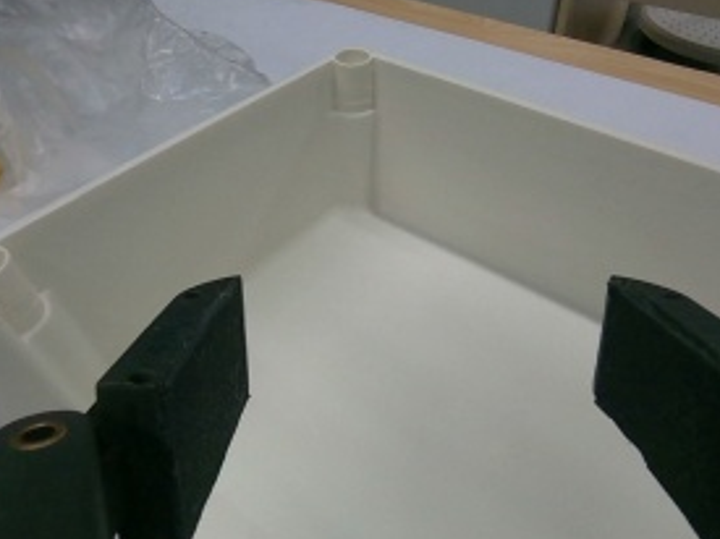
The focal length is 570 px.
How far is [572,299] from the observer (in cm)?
24.7

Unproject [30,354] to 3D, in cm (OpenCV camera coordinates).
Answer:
(-9.9, 2.6, 17.2)

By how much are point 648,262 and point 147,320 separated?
0.198 m

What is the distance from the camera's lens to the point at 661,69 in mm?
446

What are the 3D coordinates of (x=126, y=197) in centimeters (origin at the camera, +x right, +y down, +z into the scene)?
(-8.2, -2.5, 20.3)

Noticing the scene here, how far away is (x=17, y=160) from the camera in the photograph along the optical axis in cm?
34.9

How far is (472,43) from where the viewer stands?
45.5 centimetres

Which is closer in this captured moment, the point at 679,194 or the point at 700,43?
the point at 679,194

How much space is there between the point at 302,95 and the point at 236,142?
3.9 centimetres

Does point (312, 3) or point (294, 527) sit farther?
point (312, 3)

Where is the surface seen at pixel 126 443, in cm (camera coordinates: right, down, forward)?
(-2.9, 2.1, 7.0)

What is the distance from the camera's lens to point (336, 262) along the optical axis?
0.273 metres

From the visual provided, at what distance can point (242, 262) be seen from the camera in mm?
261

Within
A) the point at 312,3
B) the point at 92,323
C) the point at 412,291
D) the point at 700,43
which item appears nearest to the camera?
the point at 92,323

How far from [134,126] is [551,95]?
0.916 feet

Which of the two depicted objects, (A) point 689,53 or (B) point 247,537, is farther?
(A) point 689,53

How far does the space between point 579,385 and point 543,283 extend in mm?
51

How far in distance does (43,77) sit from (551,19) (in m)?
1.323

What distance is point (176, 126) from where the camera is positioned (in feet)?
1.222

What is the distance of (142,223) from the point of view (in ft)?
0.694

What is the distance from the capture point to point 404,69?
248 millimetres

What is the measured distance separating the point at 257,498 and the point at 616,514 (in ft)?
0.392

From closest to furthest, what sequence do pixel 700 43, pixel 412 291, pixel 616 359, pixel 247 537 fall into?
pixel 616 359, pixel 247 537, pixel 412 291, pixel 700 43
